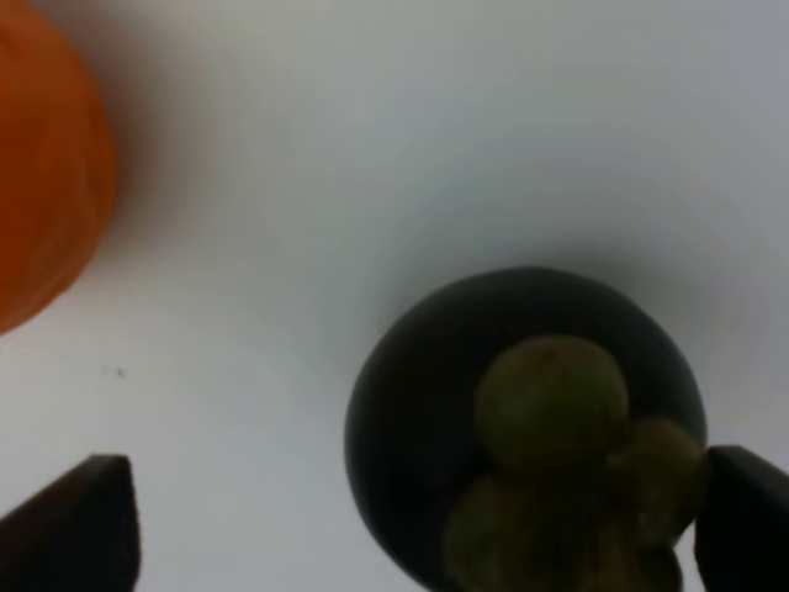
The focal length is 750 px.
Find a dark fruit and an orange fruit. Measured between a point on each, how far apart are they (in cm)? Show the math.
Dark fruit: pixel (531, 433), depth ≈ 11.4 cm
Orange fruit: pixel (43, 186), depth ≈ 11.7 cm
Difference across the image ≈ 8.4 cm
Depth difference = 11.7 - 11.4 = 0.3 cm
Total distance = √(difference across the image² + depth difference²) = √(8.4² + 0.3²) = 8.4 cm
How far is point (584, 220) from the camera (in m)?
0.16
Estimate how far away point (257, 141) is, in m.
0.16
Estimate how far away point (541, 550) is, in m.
0.11
